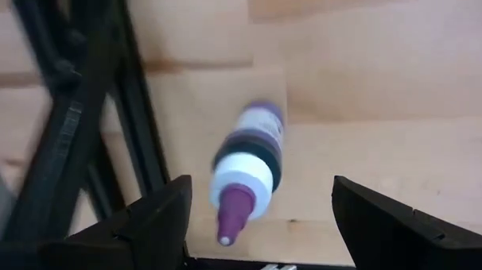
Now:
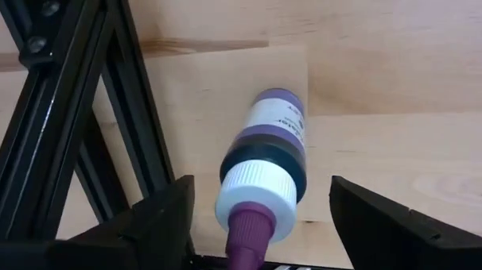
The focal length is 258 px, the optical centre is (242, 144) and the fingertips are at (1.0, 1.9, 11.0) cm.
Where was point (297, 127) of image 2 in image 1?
[275, 132]
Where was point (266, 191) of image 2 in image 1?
[249, 176]
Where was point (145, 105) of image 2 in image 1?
[147, 116]
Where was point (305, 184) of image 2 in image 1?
[280, 176]
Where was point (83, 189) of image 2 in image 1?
[89, 200]
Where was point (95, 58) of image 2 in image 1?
[108, 76]
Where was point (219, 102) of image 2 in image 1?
[211, 113]
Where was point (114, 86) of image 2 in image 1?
[122, 101]
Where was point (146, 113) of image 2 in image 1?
[148, 123]
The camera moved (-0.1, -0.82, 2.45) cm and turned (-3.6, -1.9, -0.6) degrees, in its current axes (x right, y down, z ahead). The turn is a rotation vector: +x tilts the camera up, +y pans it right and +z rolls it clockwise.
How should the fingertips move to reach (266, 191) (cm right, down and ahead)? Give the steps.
In image 1: (249, 176)
Lens distortion: small
Corrected for the turn = (249, 176) rotated by (3.6, 1.9, 0.6) degrees = (257, 160)
Shift in y = 160 − 191 = -31 px
Pixels from centre = 160 − 144 = 16 px
Depth = (focal length × move down − pixels from centre × move ahead) ÷ shift = (258 × (-0.82) − 16 × 2.45) ÷ (-31) = (-211.56 − 39.2) ÷ (-31) = -250.76 ÷ (-31) = 8.1 cm
Right of the camera = (x − centre x) × depth ÷ focal length = (266 − 242) × 8.1 ÷ 258 = 0.8 cm
Down from the camera = (y − centre y) × depth ÷ focal length = (191 − 144) × 8.1 ÷ 258 = 1.5 cm
From the fingertips = (right, down, depth) − fingertips = (0.8, 1.5, 8.1) − (1.0, 1.9, 11.0) = (-0.2, -0.4, -2.9) cm
Between the fingers? maybe
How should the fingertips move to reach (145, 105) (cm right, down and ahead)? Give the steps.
In image 1: (147, 116)
Lens distortion: small
Corrected for the turn = (147, 116) rotated by (3.6, 1.9, 0.6) degrees = (156, 99)
Shift in x = 156 − 145 = 11 px
Pixels from centre = 156 − 242 = -86 px
Depth = (focal length × move right − pixels from centre × move ahead) ÷ shift = (258 × (-0.1) − (-86) × 2.45) ÷ 11 = (-25.8 − (-210.7)) ÷ 11 = 184.9 ÷ 11 = 16.8 cm
Right of the camera = (x − centre x) × depth ÷ focal length = (145 − 242) × 16.8 ÷ 258 = -6.3 cm
Down from the camera = (y − centre y) × depth ÷ focal length = (105 − 144) × 16.8 ÷ 258 = -2.5 cm
From the fingertips = (right, down, depth) − fingertips = (-6.3, -2.5, 16.8) − (1.0, 1.9, 11.0) = (-7.3, -4.4, 5.8) cm
Between the fingers? no
